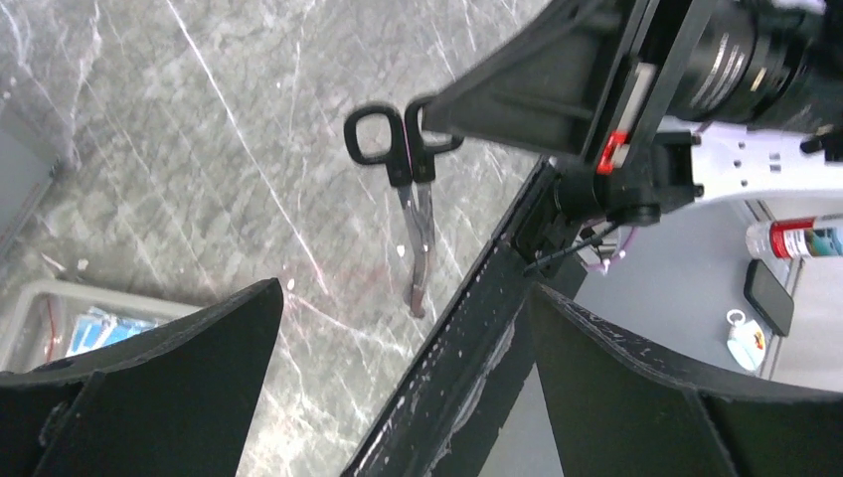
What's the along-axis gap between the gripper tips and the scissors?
9.6 cm

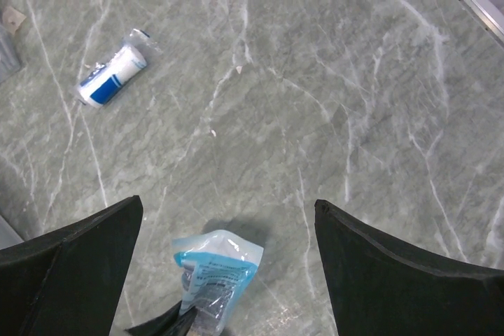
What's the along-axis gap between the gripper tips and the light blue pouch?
4.1 cm

